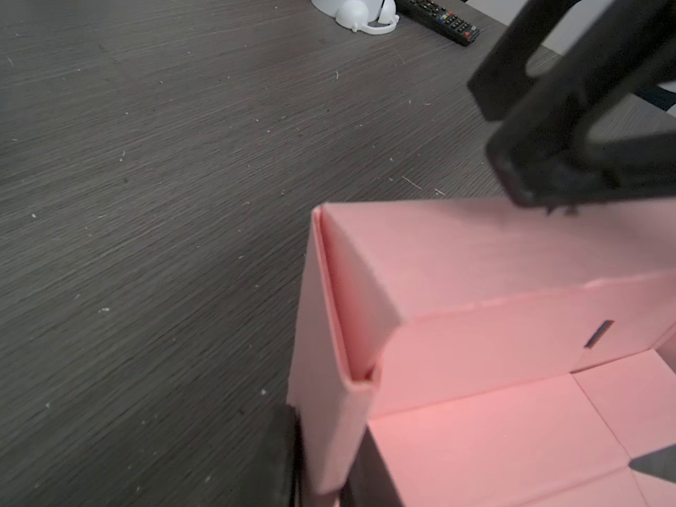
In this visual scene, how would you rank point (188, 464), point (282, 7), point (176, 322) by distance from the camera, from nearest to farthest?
point (188, 464)
point (176, 322)
point (282, 7)

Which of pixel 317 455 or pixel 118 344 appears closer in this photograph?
pixel 317 455

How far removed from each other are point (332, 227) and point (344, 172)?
184mm

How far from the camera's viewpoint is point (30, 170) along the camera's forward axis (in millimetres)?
190

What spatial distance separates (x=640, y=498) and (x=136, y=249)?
0.864ft

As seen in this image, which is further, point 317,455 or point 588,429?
point 588,429

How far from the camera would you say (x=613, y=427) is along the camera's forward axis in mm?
180

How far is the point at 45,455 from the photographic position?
0.128m

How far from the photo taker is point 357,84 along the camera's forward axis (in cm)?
33.0

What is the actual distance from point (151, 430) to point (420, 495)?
0.356 feet

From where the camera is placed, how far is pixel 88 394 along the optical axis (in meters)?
0.141

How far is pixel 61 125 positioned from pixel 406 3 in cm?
42.1

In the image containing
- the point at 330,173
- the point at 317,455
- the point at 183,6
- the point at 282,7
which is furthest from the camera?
the point at 282,7

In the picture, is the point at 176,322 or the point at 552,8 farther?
the point at 176,322

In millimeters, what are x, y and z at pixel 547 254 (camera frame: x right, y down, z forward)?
(48, 0, 85)

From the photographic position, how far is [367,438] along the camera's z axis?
3.26 inches

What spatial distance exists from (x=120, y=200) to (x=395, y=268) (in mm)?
190

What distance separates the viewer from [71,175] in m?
0.196

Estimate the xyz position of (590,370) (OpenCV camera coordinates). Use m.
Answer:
(0.125, 0.054, 0.190)

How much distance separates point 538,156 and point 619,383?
0.570ft

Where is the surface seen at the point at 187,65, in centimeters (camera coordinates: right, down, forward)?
(-13.0, -15.3, 28.4)

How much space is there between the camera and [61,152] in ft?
0.664

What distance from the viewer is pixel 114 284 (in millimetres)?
168
